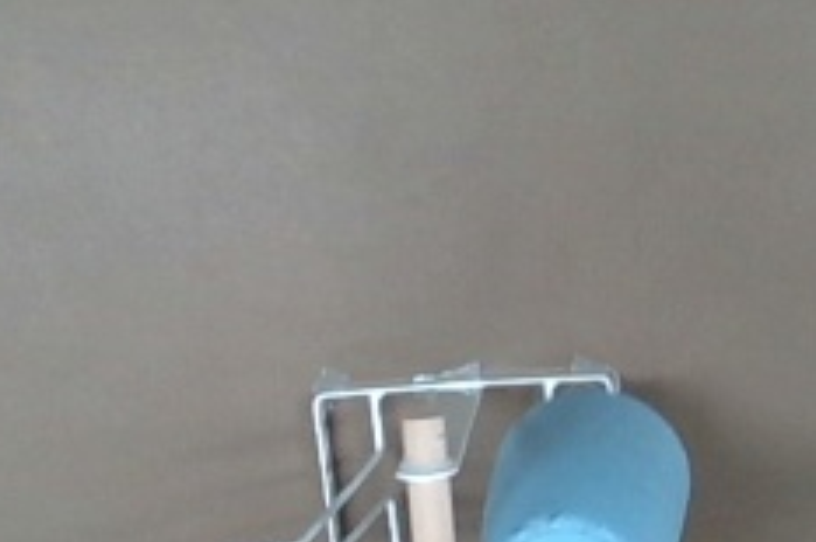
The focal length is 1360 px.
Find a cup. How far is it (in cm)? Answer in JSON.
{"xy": [586, 526], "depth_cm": 44.9}
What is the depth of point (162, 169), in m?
0.61
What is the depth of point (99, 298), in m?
0.62
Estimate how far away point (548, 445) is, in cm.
49.9
